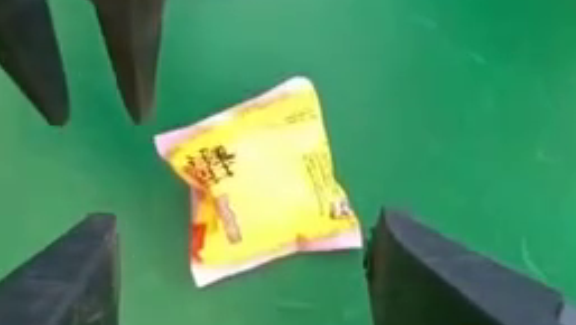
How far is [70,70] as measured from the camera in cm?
36.0

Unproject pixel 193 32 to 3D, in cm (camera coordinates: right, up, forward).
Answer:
(-4.8, 6.6, 36.7)

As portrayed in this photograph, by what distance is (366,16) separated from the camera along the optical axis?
37.0cm

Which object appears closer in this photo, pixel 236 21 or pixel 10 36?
pixel 10 36

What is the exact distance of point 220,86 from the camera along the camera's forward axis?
359 millimetres

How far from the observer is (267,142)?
0.343 meters

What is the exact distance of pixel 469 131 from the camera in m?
0.355

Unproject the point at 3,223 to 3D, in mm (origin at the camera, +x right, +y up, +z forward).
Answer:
(-138, -30, 339)

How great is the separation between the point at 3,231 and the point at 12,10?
4.89 inches

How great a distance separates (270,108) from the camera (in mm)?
349

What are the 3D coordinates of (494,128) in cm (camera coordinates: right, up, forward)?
(9.4, 1.6, 35.5)

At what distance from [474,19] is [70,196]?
215 millimetres

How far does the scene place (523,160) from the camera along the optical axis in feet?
1.154

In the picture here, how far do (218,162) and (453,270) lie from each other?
0.258 m

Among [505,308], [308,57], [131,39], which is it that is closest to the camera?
[505,308]

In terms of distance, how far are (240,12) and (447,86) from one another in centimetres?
10.7

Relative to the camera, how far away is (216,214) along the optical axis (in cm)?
33.7

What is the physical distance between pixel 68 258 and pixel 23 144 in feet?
0.946

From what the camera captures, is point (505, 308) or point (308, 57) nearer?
point (505, 308)

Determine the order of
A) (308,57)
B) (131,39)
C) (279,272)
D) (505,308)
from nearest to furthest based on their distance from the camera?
1. (505,308)
2. (131,39)
3. (279,272)
4. (308,57)

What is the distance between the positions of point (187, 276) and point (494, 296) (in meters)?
0.266

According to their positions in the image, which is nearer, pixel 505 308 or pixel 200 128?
pixel 505 308

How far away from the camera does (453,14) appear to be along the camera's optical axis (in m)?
0.371
